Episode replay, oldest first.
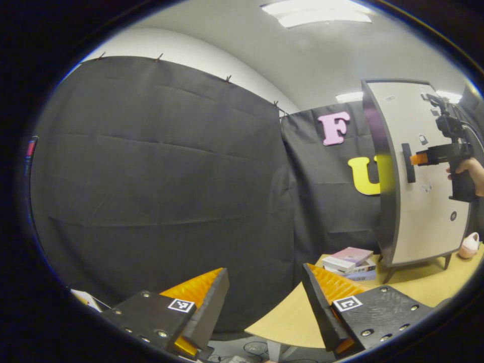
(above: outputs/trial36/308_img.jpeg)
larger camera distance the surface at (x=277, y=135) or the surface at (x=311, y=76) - the surface at (x=311, y=76)
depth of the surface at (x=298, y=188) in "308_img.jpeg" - 4.1 ft
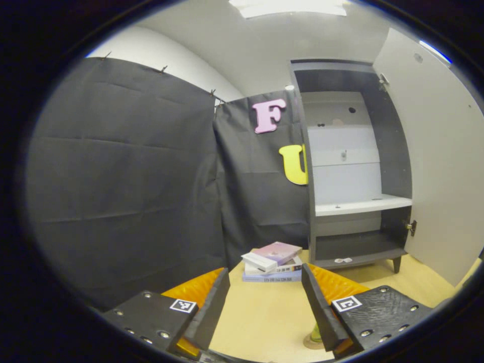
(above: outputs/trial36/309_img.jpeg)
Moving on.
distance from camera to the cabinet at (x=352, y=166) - 2.1 ft
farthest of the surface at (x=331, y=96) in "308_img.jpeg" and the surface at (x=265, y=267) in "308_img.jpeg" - the surface at (x=331, y=96) in "308_img.jpeg"
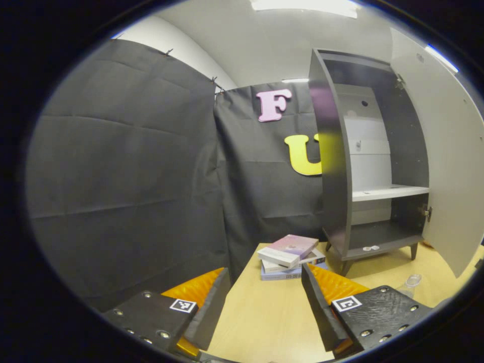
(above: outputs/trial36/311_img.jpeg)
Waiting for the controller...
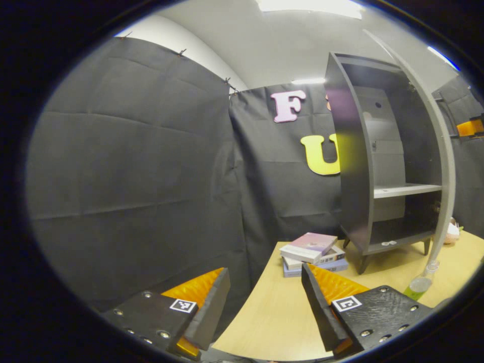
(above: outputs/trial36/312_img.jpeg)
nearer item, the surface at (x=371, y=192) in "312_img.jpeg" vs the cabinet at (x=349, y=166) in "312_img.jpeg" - the surface at (x=371, y=192) in "312_img.jpeg"
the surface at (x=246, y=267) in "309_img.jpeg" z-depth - 2.1 ft
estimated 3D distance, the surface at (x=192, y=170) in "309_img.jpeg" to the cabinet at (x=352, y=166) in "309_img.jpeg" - 3.3 ft
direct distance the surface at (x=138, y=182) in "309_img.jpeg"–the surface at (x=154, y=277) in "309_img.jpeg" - 2.0 ft
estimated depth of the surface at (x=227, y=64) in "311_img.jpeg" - 7.3 ft
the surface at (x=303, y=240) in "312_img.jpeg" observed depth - 2.2 ft
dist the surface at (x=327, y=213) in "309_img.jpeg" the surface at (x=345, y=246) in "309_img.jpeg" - 0.9 ft
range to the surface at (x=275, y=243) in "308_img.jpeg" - 3.5 ft
